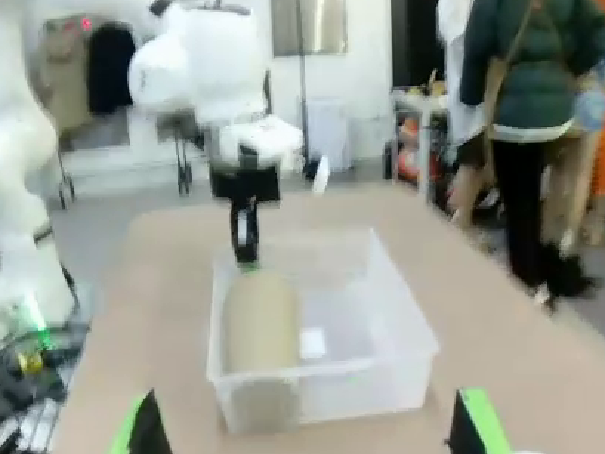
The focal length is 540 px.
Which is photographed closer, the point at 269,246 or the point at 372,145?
the point at 269,246

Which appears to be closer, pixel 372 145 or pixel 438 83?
pixel 438 83

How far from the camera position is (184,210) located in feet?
3.60

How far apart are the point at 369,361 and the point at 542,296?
1.98m

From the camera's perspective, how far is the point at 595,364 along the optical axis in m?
0.54

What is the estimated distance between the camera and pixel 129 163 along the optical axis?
3.99 m

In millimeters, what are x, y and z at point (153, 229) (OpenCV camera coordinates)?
(-285, 5, 1002)

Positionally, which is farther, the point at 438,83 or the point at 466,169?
the point at 438,83

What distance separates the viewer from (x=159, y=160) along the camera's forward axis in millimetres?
4024

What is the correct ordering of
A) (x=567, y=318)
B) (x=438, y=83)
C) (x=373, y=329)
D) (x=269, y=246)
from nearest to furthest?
(x=373, y=329) → (x=269, y=246) → (x=567, y=318) → (x=438, y=83)

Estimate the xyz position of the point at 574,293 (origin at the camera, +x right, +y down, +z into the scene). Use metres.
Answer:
(1.244, 0.299, 2.236)

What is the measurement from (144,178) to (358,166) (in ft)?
5.57

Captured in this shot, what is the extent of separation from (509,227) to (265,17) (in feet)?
8.58

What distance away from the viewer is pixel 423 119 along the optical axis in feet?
9.98

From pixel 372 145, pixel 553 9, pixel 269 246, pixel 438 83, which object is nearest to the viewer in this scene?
pixel 269 246

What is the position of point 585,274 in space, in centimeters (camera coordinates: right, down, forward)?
(130.1, 21.2, 224.1)

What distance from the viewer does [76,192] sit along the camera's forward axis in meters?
3.98

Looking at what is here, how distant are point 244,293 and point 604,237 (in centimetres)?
277.3

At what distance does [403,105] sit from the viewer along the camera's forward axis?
3.46m

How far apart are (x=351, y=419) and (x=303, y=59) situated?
3.81 meters

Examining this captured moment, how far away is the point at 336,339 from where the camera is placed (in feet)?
2.08

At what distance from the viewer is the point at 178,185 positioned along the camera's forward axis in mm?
4024

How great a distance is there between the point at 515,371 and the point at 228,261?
14.75 inches
